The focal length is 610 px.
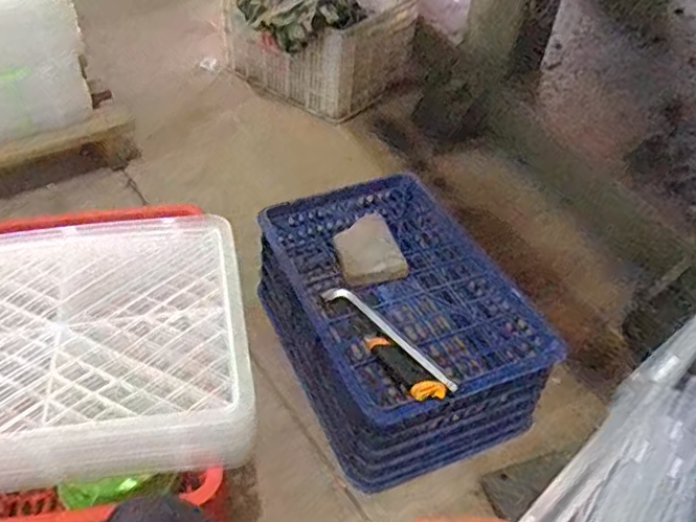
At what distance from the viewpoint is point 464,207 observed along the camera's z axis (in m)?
1.47

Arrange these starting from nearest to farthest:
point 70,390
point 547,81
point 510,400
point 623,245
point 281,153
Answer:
point 70,390 → point 510,400 → point 623,245 → point 547,81 → point 281,153

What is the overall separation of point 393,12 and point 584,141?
0.54m

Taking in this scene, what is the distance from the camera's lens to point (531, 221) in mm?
1370

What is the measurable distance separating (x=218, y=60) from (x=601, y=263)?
116.1 centimetres

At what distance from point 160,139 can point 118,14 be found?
647mm

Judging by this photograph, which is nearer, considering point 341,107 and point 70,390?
point 70,390

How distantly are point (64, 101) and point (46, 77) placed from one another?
0.06m

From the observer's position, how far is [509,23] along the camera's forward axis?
4.518 ft

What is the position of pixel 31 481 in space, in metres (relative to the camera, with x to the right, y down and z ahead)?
(-0.323, 0.226, 0.592)

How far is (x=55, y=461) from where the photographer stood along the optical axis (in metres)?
0.58

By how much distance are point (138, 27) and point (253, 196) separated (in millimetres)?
815

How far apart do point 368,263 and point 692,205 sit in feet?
1.91

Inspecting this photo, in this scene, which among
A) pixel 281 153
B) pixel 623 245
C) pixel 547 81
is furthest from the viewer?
pixel 281 153

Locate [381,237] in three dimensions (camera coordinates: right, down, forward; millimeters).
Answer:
(52, -37, 994)

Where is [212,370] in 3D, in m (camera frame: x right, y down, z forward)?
(-0.147, 0.119, 0.648)

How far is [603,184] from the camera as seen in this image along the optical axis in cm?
127.1

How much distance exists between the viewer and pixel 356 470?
3.006 feet

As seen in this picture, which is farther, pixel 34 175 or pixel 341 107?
pixel 341 107

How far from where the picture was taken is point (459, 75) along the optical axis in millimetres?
1496

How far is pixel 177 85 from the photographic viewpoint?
170.5 centimetres

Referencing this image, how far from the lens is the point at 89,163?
4.485 feet
